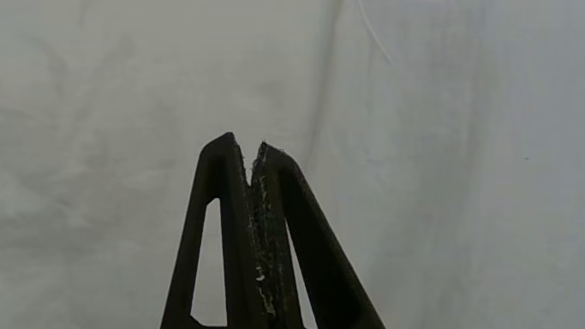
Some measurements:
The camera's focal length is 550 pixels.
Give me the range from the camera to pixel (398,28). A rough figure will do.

31 centimeters

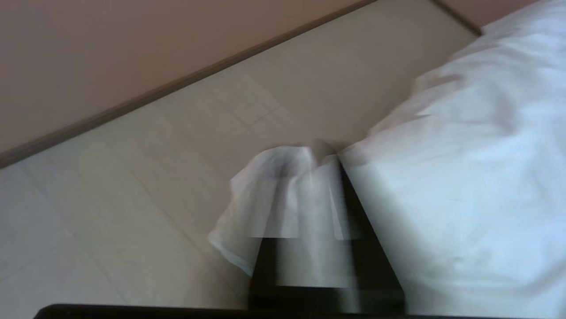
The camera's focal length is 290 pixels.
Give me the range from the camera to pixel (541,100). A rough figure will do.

43 centimeters

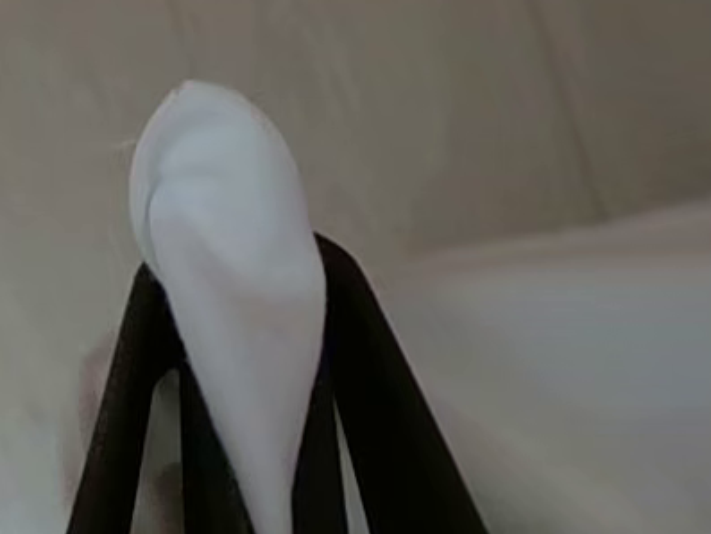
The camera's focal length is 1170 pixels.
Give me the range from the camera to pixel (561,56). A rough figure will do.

69 centimeters

